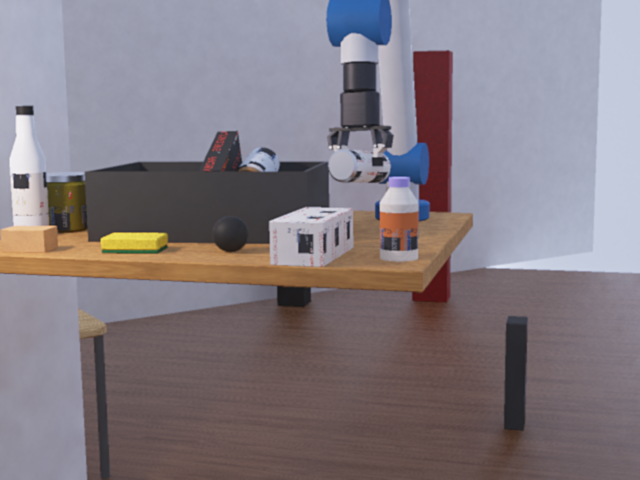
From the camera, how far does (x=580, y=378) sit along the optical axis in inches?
138.87

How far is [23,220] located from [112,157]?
293.5cm

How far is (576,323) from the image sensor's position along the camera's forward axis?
439.9 cm

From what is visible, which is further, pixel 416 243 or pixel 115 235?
pixel 115 235

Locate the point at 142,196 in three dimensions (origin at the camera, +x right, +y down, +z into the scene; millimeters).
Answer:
(-298, -73, 1502)

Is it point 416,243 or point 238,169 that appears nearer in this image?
point 416,243

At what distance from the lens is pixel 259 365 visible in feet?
12.311

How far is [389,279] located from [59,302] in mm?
1101

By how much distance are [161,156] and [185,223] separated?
10.362ft

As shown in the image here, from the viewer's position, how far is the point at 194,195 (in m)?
1.489

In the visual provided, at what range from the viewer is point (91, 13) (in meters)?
4.293

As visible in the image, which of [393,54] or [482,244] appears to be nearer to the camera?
[393,54]

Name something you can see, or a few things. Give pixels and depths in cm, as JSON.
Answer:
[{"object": "box", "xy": [29, 239], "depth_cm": 141.7}, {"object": "bottle", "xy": [399, 222], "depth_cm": 129.9}]

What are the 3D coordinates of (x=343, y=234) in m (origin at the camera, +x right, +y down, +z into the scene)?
(0.036, -0.008, 1.370)

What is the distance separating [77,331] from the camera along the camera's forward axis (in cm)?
216.6

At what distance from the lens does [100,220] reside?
1.520 meters

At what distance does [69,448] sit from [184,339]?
203.7 cm

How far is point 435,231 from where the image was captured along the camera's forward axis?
63.21 inches
